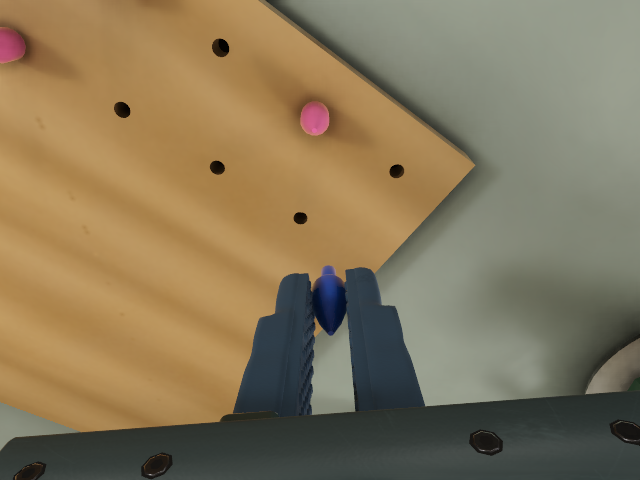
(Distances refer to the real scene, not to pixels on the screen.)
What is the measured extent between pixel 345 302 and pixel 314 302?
11 mm

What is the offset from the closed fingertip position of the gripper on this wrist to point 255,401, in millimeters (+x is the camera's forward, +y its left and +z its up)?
(-66, 18, -16)

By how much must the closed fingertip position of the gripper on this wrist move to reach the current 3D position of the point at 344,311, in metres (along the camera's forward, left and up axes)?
(-0.012, -0.005, -0.005)

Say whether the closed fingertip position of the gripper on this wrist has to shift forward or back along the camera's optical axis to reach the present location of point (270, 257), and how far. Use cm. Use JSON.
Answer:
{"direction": "forward", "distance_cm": 8.2}

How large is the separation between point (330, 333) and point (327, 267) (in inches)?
1.35

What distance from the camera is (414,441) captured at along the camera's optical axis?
66 mm

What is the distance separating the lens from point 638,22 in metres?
0.20

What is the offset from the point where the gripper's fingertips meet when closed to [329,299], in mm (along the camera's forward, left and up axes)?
(-13, 0, 0)

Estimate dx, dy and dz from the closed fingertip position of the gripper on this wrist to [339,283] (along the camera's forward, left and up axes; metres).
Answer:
(-0.005, -0.004, 0.005)

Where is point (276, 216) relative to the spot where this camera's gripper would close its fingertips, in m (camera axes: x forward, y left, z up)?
(0.069, 0.027, 0.033)

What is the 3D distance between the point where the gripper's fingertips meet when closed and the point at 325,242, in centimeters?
8.0

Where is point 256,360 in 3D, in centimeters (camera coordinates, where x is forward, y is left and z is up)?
(11.1, 1.6, -3.1)

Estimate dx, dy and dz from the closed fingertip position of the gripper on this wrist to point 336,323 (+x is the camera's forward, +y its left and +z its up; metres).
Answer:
(-0.018, -0.002, -0.008)

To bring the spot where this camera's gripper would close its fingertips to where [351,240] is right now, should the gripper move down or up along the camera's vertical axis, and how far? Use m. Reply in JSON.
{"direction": "up", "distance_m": 0.020}

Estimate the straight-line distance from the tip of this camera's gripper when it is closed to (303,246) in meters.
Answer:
0.08

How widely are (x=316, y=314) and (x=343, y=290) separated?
0.01m

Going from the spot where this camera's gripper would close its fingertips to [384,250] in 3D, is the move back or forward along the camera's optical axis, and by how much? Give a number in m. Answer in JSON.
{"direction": "forward", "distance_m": 0.080}

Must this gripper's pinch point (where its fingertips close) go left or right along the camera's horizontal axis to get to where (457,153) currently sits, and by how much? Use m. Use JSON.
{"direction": "right", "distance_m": 0.064}

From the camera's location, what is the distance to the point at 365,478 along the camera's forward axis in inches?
2.41

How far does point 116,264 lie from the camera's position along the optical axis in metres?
0.25
